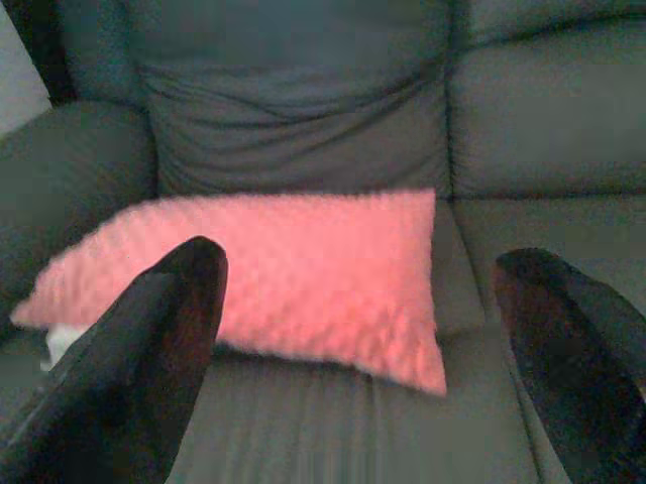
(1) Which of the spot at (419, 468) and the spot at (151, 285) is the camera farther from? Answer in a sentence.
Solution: Looking at the spot at (419, 468) and the spot at (151, 285), the one further back is the spot at (419, 468).
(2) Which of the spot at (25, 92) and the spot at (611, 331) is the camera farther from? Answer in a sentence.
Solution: Looking at the spot at (25, 92) and the spot at (611, 331), the one further back is the spot at (25, 92).
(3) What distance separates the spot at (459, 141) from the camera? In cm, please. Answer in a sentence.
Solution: The spot at (459, 141) sits 60.6 cm from the camera.
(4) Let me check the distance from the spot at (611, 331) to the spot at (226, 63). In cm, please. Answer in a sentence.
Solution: The actual distance between the spot at (611, 331) and the spot at (226, 63) is close to 58.5 cm.
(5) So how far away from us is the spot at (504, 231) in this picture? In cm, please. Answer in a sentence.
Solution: The spot at (504, 231) has a depth from the camera of 54.0 cm.
